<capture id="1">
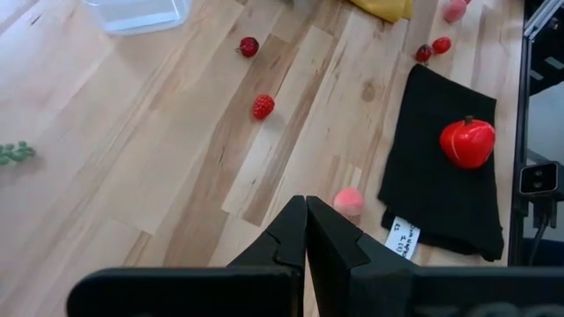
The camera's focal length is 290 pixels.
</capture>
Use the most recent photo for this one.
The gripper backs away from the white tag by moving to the left.
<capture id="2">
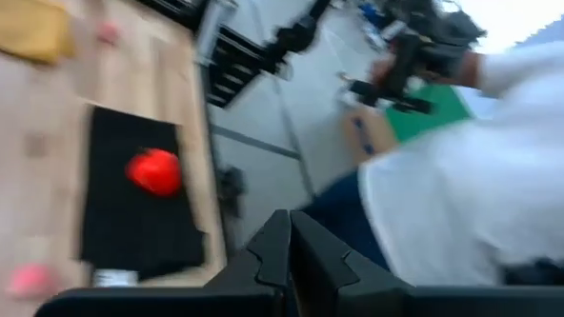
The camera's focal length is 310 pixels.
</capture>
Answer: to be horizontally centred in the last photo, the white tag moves right.
